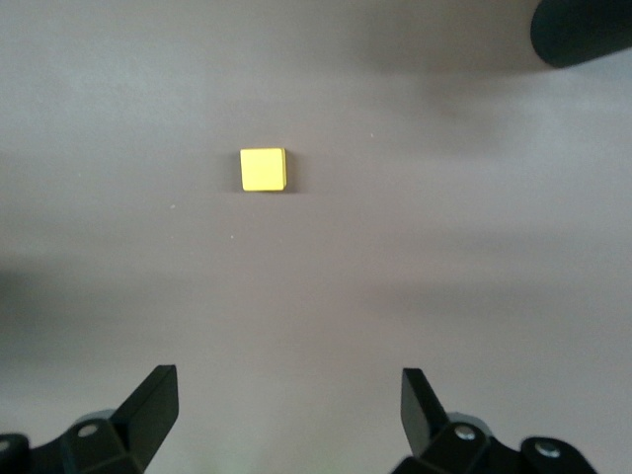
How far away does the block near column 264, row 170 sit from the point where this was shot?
0.462 metres

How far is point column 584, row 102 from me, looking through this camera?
0.487 metres

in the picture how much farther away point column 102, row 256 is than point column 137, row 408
0.420 metres

